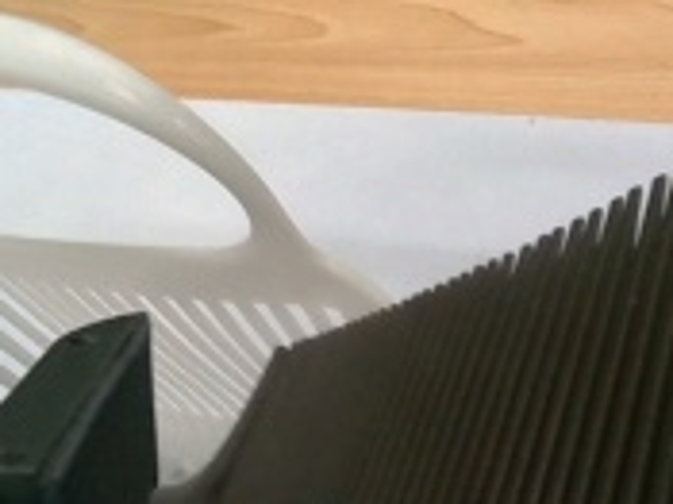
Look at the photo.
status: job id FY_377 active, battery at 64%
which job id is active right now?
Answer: the active job id is FY_377.
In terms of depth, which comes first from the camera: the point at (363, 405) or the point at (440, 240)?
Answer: the point at (363, 405)
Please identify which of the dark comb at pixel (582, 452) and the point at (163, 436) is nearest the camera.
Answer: the dark comb at pixel (582, 452)
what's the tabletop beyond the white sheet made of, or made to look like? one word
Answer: wood
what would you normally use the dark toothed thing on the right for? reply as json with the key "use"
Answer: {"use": "combing hair"}
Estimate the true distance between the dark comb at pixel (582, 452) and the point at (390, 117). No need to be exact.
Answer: about 228 mm
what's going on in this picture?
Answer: a close-up of a dark comb in front of a pale slotted item with a curved handle, on a white sheet with a wood-look surface behind it.
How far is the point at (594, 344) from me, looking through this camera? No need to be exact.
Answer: about 70 mm
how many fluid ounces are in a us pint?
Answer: 16 fluid ounces
